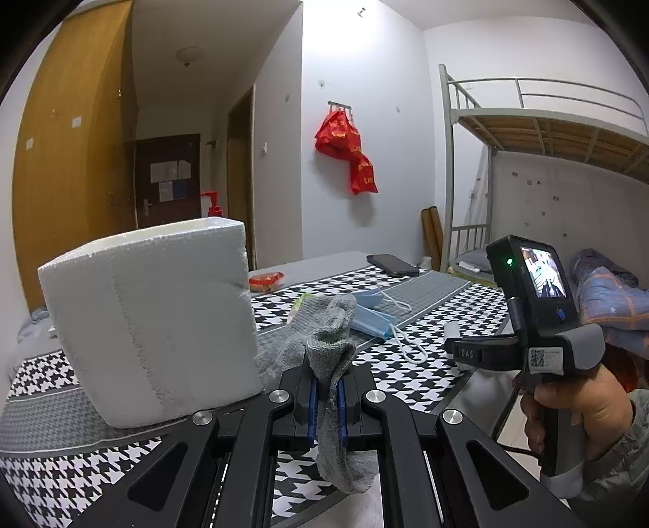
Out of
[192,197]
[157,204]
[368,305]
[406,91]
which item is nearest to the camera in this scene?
[368,305]

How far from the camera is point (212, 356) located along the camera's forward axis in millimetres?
184

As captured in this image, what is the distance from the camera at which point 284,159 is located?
1531 mm

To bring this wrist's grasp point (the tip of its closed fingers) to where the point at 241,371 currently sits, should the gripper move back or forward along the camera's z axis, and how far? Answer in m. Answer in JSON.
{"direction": "forward", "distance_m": 0.073}

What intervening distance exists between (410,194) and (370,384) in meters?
2.296

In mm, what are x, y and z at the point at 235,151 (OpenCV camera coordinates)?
(-1038, -1495, 2424)

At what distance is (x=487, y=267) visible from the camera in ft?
4.653

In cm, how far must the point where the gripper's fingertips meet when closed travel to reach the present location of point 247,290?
9.3

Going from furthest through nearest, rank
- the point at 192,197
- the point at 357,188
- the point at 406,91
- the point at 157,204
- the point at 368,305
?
the point at 192,197 → the point at 157,204 → the point at 406,91 → the point at 357,188 → the point at 368,305

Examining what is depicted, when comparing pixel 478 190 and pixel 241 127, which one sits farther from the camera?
pixel 241 127

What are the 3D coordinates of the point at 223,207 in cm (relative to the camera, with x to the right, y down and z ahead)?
(-130.6, -95.2, 288.0)

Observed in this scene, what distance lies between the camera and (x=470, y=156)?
1901mm

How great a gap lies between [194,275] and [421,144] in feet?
8.250

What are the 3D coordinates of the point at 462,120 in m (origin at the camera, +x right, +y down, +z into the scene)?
(0.872, -1.042, 1.171)

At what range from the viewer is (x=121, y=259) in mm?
125

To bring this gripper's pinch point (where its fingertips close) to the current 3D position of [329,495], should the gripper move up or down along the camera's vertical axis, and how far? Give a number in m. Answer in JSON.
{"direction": "down", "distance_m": 0.111}

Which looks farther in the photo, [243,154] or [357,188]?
[243,154]

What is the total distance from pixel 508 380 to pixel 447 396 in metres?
0.087

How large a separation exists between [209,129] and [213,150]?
503mm

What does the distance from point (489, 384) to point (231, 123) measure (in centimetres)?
311.5

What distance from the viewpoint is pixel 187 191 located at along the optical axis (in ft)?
10.386

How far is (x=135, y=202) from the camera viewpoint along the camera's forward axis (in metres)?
2.702

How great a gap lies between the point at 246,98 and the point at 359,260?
2260mm

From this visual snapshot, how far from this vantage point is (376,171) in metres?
1.768

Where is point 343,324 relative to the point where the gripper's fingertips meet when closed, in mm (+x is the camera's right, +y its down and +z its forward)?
(8, -16, -17)

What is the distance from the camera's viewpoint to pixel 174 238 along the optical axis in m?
0.145

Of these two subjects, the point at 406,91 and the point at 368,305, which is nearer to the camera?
the point at 368,305
